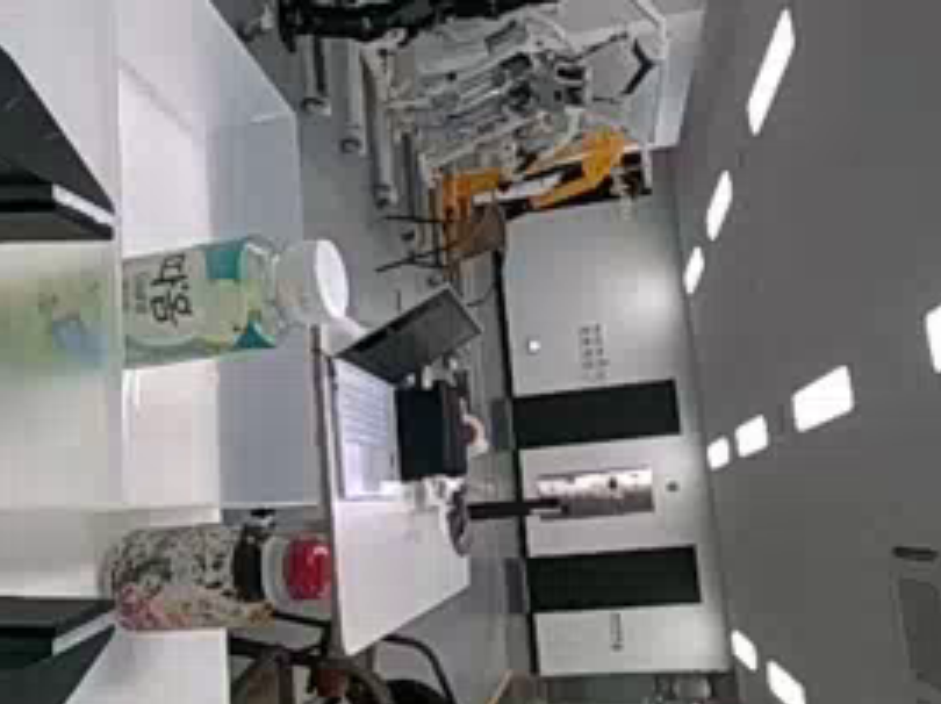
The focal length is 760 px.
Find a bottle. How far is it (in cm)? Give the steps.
Position in the image: (214, 297)
Endpoints: (224, 241), (242, 351)
Size in the image = sqrt((242 - 224)^2 + (351 - 241)^2) = 111 px
Physical size: about 5.2 cm
Depth = focal length * physical size / size in the image = 760 * 5.2 / 111 = 35.6 cm
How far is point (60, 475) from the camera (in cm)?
35.3
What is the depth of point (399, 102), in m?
4.652
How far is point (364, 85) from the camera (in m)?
4.309
